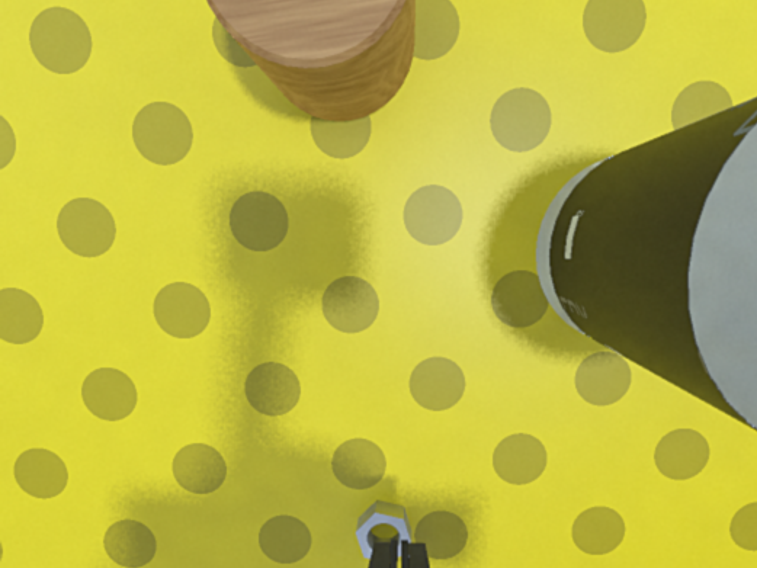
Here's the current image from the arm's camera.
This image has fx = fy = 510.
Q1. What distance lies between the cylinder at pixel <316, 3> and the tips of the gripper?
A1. 12.5 cm

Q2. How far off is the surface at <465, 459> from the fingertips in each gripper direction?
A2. right 2.2 cm, up 0.6 cm, forward 4.1 cm

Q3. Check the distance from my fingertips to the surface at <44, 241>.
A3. 14.1 cm

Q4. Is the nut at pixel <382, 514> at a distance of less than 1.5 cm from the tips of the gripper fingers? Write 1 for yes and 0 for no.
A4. 0

